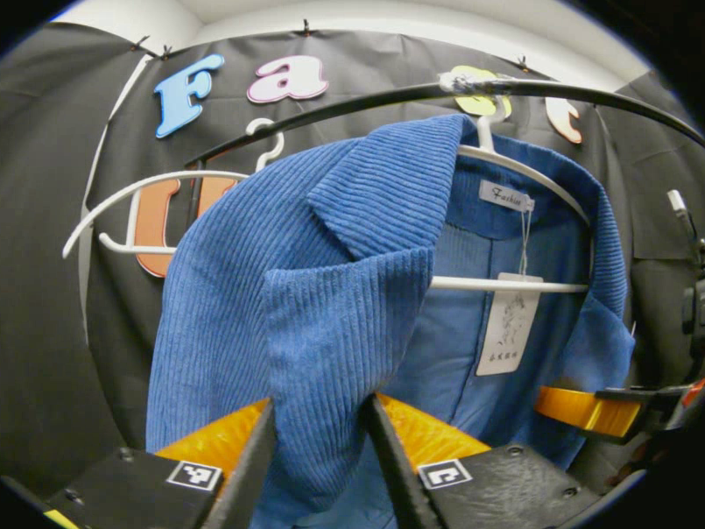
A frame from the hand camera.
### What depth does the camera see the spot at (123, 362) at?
21.6 inches

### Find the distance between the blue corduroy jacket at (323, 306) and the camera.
4.4 inches

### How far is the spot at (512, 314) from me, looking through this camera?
6.8 inches

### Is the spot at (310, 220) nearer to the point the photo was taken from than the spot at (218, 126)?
yes

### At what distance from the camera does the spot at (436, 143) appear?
4.9 inches

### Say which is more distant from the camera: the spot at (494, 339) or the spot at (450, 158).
the spot at (494, 339)

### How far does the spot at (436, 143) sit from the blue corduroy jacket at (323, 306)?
4.1 inches

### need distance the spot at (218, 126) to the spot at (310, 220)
26.5 inches

